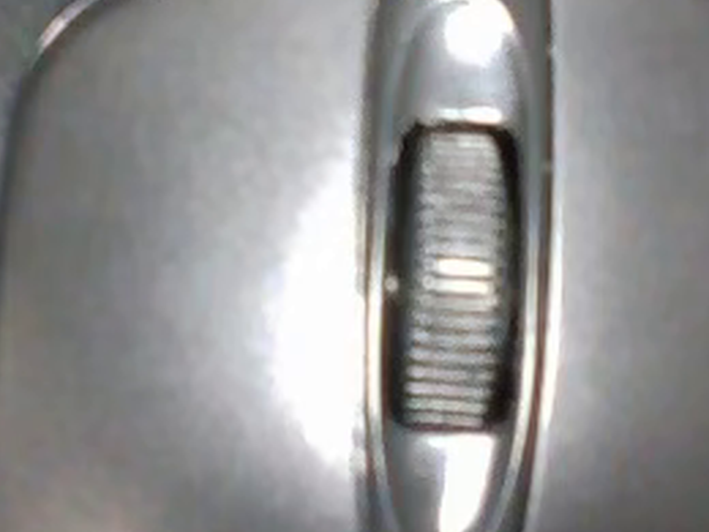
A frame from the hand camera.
From the viewpoint of this photo, the mouse near (216, 391) is 10.3 cm away.
From the viewpoint of this photo, point (503, 233) is 10.4 cm away.
From the viewpoint of this photo, point (614, 443) is 10.4 cm away.
From the viewpoint of this photo, point (151, 205) is 10.4 cm away.
From the viewpoint of this photo, point (154, 394) is 10.4 cm away.
From the viewpoint of this photo, point (83, 132) is 10.5 cm away.
In the real scene, the mouse near (216, 391) and point (154, 394) are separated by 0.4 cm, point to point.
